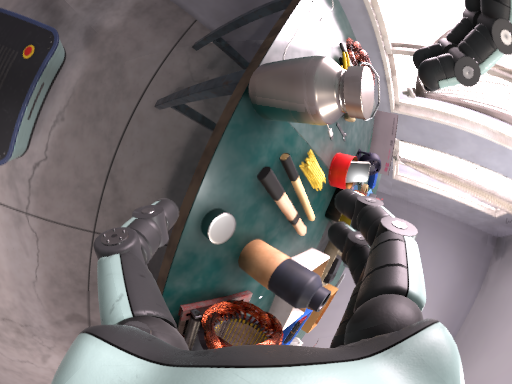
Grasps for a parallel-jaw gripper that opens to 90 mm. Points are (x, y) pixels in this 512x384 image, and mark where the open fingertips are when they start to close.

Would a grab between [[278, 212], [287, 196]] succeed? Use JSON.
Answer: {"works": true}

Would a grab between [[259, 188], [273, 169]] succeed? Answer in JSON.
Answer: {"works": false, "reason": "off_balance"}

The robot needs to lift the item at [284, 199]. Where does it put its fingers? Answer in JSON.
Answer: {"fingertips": [[280, 217], [291, 201]]}

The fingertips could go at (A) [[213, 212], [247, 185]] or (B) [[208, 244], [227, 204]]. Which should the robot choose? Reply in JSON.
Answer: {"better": "B", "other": "finger_hits_object"}

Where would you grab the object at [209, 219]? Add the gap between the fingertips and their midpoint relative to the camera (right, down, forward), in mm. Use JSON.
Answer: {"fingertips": [[202, 242], [230, 206]], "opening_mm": 73, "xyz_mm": [-62, 51, 295]}

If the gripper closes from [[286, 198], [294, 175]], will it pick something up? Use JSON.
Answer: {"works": false, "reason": "finger_hits_object"}

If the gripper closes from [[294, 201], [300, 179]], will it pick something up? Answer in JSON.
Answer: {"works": true}

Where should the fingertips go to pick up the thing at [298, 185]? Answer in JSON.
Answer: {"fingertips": [[293, 203], [304, 184]]}

